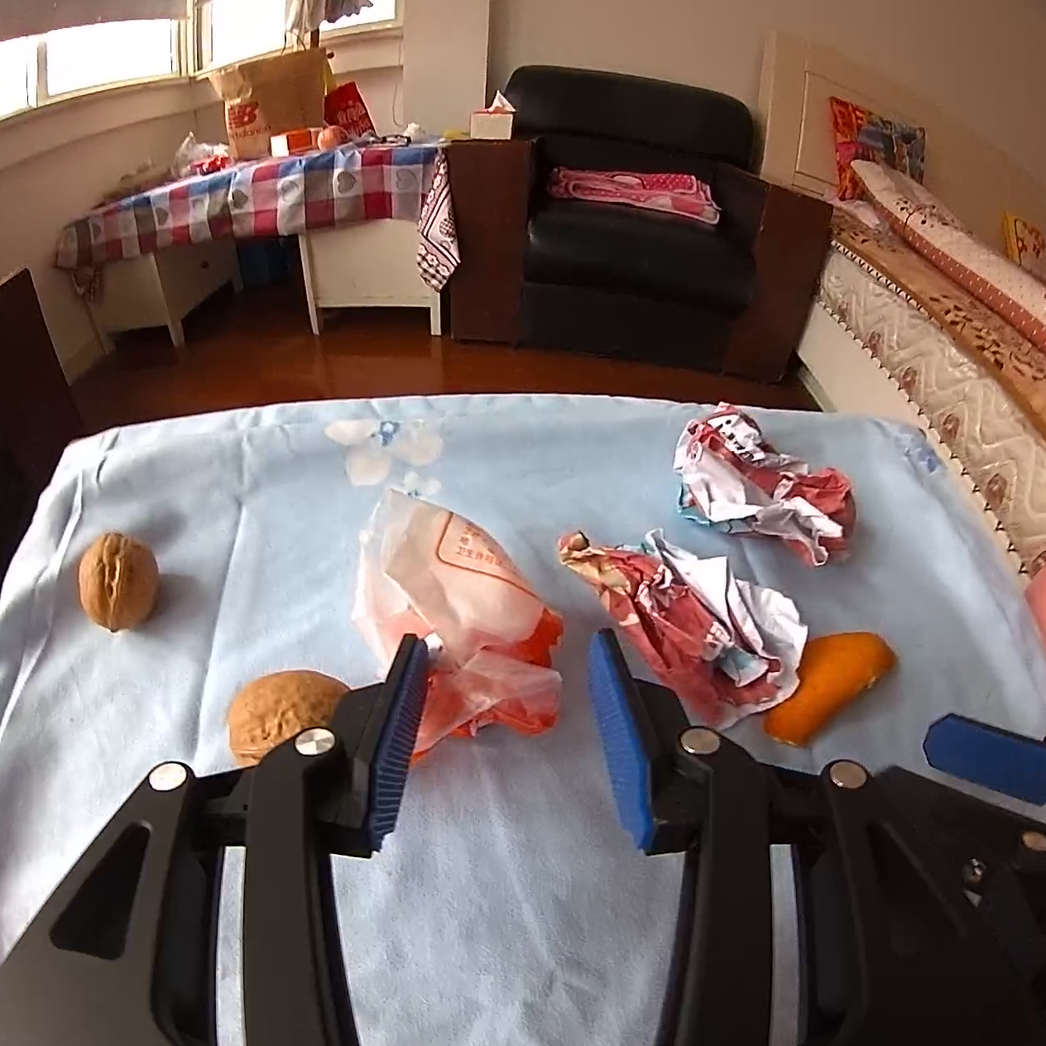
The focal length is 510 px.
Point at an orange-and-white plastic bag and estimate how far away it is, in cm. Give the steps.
Position in the image: (434, 577)
Edge pixels: (400, 493), (503, 723)
Size in the image = √((503 - 400)² + (723 - 493)²) = 252 px
Actual size ≈ 6.9 cm
Depth = focal length · actual size / size in the image = 510 · 6.9 / 252 = 14.0 cm
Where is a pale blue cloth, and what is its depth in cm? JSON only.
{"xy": [512, 917], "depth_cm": 10.3}
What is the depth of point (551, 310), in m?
1.16
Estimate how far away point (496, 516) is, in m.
0.20
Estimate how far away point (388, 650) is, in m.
0.13
